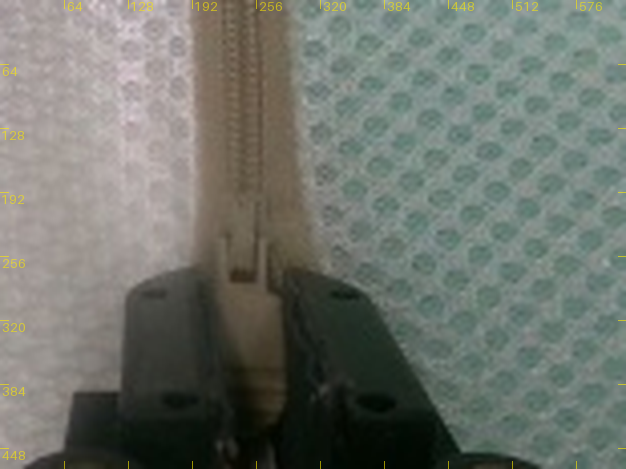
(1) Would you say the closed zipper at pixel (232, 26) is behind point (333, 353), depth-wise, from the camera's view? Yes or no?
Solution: Yes
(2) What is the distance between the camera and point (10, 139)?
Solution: 11.8 cm
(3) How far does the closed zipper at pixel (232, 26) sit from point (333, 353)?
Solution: 4.4 cm
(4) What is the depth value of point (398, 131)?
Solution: 12.5 cm
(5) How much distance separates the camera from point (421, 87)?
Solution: 12.7 cm
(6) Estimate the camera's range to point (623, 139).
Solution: 13.2 cm
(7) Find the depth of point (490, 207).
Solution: 12.7 cm
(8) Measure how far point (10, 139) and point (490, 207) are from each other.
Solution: 6.7 cm
